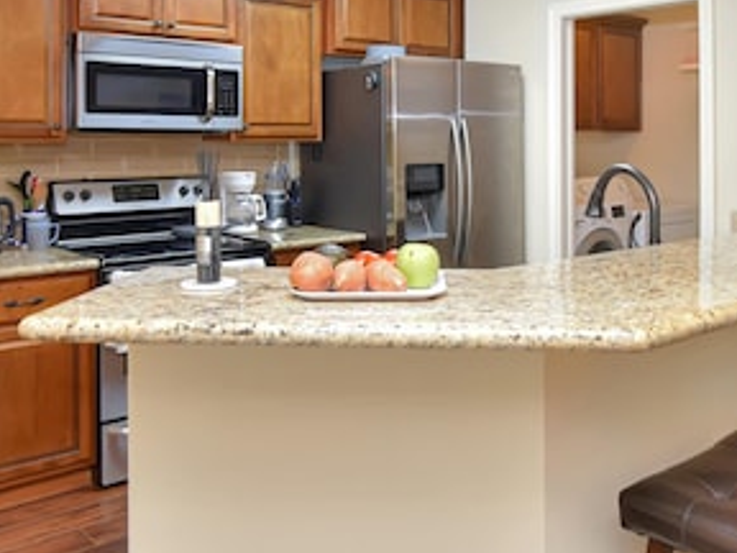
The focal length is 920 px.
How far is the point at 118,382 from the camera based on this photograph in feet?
12.0

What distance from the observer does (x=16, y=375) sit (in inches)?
135

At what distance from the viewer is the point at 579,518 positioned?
1594mm

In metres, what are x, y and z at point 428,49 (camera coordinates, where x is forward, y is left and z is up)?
(4.87, -0.32, 1.19)

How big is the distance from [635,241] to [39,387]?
316 centimetres

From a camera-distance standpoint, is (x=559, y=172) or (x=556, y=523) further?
(x=559, y=172)

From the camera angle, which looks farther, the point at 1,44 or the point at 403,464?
the point at 1,44

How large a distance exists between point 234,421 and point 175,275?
18.3 inches

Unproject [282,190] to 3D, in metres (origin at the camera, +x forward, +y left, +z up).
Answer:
(4.73, 0.43, 0.43)

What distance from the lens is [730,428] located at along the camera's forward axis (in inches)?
78.7

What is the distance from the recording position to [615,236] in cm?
492

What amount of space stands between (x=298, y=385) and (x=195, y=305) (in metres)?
0.22

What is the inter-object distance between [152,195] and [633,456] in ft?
10.0

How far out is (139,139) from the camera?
14.1ft

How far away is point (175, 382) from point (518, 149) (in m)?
3.42

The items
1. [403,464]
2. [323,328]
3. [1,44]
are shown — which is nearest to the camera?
[323,328]

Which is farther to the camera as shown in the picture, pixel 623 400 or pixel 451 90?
pixel 451 90

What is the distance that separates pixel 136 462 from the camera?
163 centimetres

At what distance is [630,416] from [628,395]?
43 mm

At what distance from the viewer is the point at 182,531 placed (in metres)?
1.62

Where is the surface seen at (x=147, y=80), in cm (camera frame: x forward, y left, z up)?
(391, 92, 82)

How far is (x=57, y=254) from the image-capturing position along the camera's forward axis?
369 cm

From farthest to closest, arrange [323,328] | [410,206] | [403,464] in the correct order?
[410,206] → [403,464] → [323,328]
